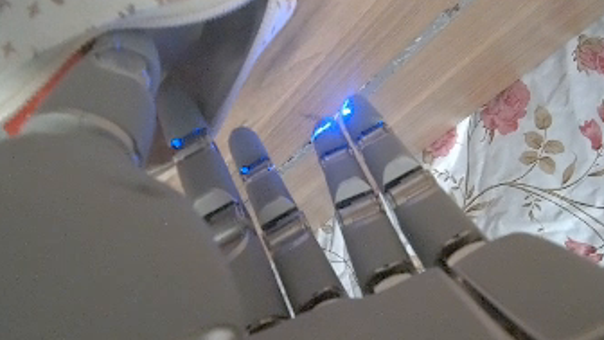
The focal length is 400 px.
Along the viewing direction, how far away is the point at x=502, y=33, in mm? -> 337 millimetres
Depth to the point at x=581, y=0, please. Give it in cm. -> 36.0 centimetres
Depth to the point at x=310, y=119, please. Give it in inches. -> 12.0 inches
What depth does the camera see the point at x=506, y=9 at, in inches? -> 12.0 inches
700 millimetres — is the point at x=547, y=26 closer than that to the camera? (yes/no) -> yes
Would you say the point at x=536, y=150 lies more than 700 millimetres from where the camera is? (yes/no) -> no
